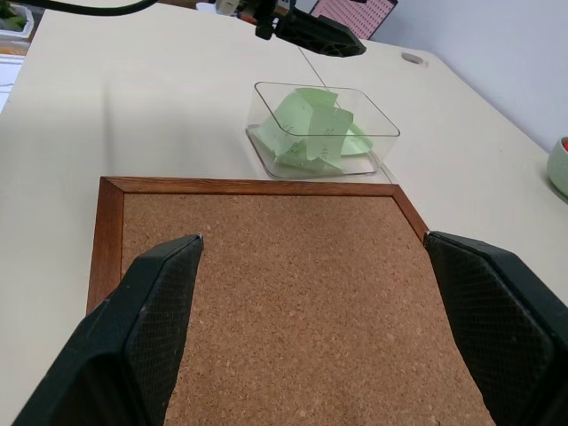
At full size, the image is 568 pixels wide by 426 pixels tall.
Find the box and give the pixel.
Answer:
(382, 125)

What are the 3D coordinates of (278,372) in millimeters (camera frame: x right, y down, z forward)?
(0, 97, 213)

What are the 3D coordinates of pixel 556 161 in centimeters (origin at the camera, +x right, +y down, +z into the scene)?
(43.9, -8.3, 54.3)

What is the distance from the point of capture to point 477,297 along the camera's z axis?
0.076 m

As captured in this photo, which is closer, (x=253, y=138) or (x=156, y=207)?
(x=156, y=207)

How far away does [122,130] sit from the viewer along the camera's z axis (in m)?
0.361

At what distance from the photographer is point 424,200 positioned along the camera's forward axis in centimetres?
41.8

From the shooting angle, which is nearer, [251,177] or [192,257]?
[192,257]

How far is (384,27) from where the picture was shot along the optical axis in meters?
1.034

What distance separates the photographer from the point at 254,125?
404 mm

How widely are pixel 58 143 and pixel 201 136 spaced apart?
0.451 feet

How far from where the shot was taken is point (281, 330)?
232 mm

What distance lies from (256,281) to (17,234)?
0.178 metres

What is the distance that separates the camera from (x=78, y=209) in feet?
0.920

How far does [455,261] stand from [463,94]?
78.7 centimetres

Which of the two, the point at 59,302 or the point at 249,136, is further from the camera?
the point at 249,136

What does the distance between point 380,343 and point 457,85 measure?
2.357ft

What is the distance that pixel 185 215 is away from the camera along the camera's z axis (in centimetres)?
28.0
